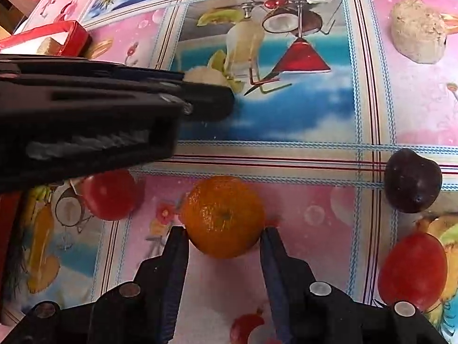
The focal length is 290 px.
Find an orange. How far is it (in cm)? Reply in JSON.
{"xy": [222, 213], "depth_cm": 11.7}
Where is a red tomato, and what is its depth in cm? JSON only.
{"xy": [412, 271], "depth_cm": 8.9}
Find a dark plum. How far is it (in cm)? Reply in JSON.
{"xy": [412, 181], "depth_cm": 10.3}
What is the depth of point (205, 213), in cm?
11.7
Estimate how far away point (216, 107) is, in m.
0.141
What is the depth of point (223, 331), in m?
0.125
